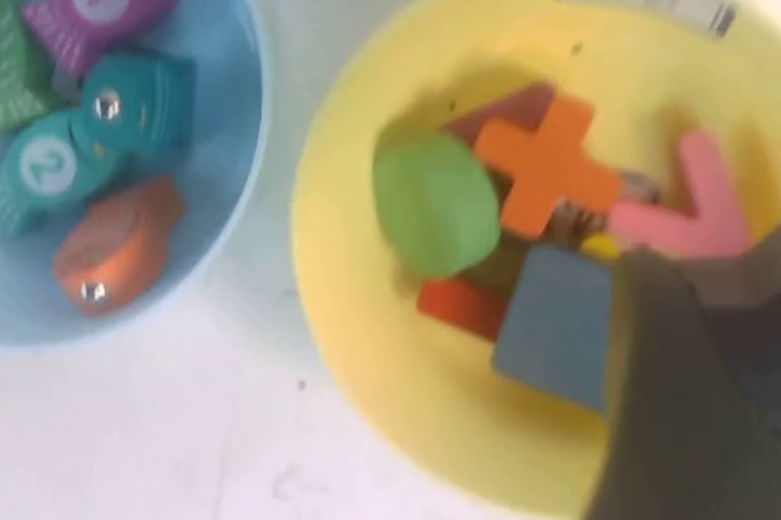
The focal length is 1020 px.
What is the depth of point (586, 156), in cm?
23.4
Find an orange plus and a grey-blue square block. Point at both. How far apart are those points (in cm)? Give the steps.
Orange plus: at (545, 162), depth ≈ 23.4 cm
Grey-blue square block: at (555, 330), depth ≈ 22.7 cm
Gap in the image plane ≈ 3.7 cm
Depth gap = 23.4 − 22.7 = 0.7 cm
Total distance = √(gap in the image plane² + depth gap²) = √(3.7² + 0.7²) = 3.8 cm
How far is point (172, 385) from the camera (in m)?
0.278
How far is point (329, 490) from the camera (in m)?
0.271
